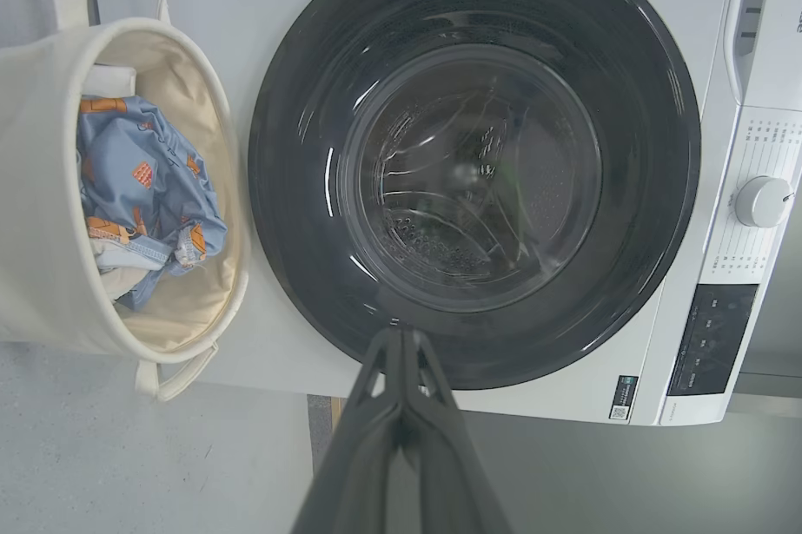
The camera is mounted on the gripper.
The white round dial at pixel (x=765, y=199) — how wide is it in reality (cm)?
5.2cm
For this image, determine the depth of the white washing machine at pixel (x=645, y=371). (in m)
0.521m
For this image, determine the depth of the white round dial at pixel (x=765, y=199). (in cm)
42.2cm
